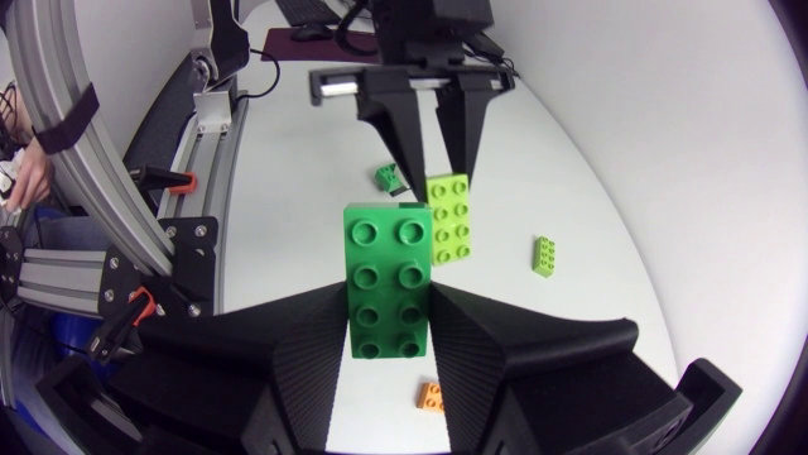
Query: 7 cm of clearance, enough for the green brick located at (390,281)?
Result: yes
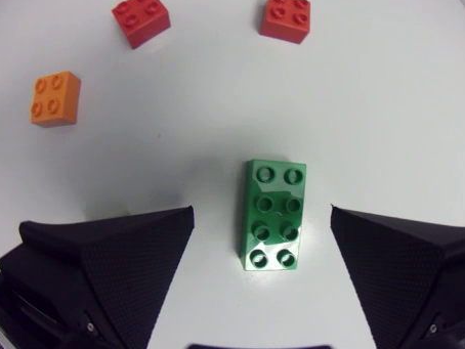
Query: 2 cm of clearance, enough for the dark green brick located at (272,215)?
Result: no
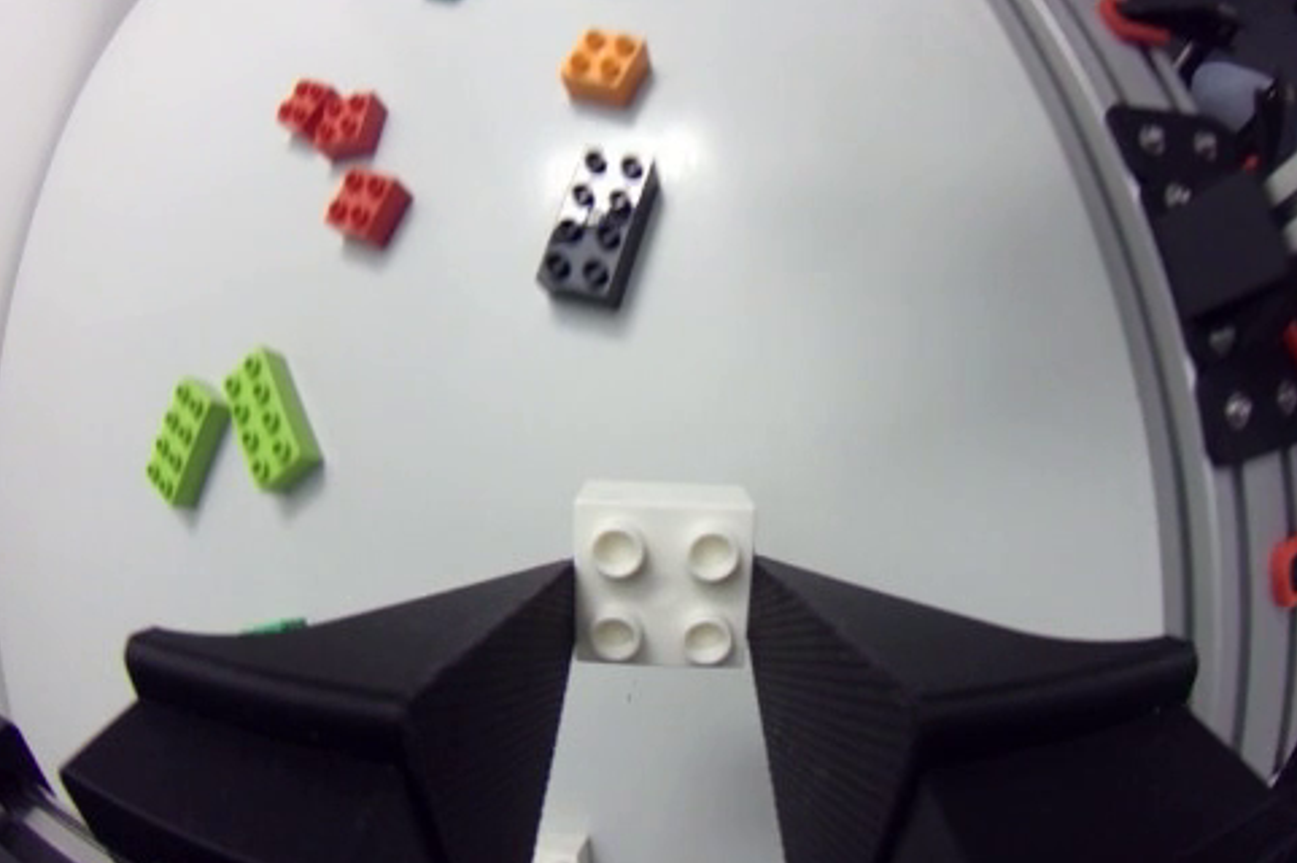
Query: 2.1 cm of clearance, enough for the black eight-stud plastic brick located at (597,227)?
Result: no
